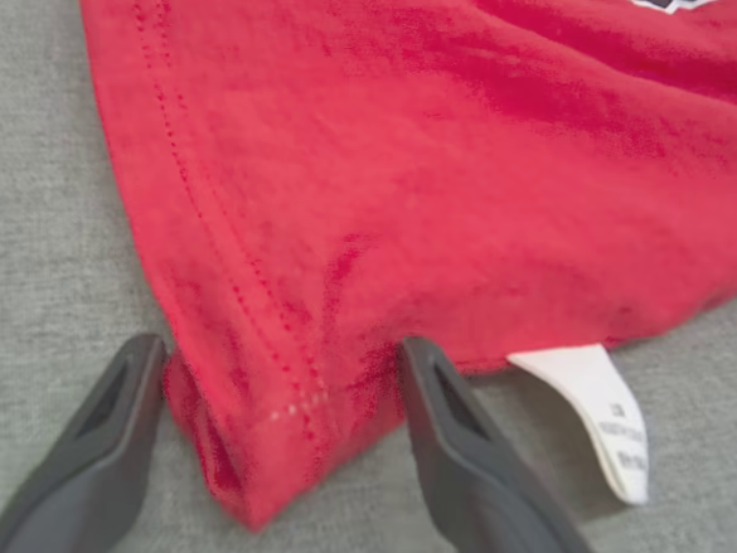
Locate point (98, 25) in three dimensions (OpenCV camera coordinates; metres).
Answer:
(-0.061, -0.057, 0.136)

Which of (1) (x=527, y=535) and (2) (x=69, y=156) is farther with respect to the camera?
(2) (x=69, y=156)

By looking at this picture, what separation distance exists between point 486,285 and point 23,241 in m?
0.09

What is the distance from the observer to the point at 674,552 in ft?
0.37

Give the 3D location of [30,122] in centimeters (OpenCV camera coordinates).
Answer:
(-7.6, -3.5, 13.3)

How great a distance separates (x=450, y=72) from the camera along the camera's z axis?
16.3 cm

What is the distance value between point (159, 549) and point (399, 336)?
0.176 ft

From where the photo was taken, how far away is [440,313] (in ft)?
0.39

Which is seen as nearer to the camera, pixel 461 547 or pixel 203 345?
pixel 461 547

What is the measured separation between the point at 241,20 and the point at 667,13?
0.14 m

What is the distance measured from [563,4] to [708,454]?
5.23 inches

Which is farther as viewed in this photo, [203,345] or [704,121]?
[704,121]

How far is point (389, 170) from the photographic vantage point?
13.8 centimetres

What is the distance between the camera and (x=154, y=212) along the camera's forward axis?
11.6cm

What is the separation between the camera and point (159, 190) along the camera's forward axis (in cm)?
11.8

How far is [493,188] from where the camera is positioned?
0.14 m

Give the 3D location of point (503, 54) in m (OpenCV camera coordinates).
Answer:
(0.034, -0.056, 0.165)

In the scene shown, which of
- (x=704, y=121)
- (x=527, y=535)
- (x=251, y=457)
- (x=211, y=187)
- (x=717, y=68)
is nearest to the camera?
(x=527, y=535)

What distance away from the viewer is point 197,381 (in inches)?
3.81

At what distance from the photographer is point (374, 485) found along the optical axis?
10.3cm

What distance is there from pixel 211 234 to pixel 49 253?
0.105 ft

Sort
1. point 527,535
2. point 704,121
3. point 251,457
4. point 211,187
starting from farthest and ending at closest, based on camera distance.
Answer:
point 704,121, point 211,187, point 251,457, point 527,535
